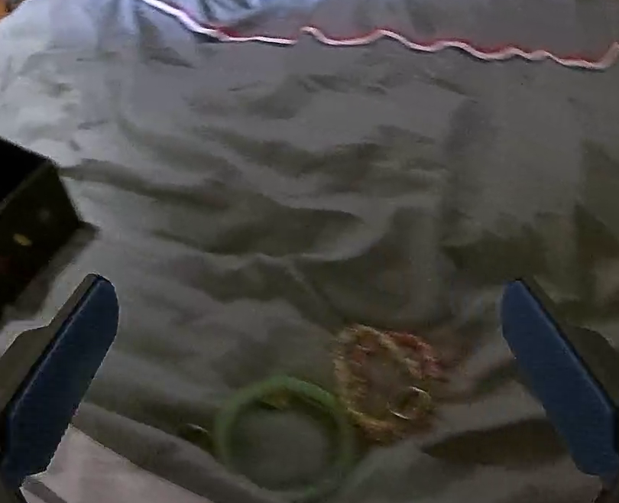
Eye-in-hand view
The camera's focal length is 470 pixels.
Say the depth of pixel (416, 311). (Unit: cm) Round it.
29

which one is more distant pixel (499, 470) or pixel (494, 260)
pixel (494, 260)

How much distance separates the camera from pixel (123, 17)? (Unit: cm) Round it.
47

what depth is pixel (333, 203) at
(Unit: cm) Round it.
33

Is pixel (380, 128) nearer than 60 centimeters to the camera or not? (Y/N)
Y

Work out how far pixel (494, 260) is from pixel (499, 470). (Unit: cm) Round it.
14

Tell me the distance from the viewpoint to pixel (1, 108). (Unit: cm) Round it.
40

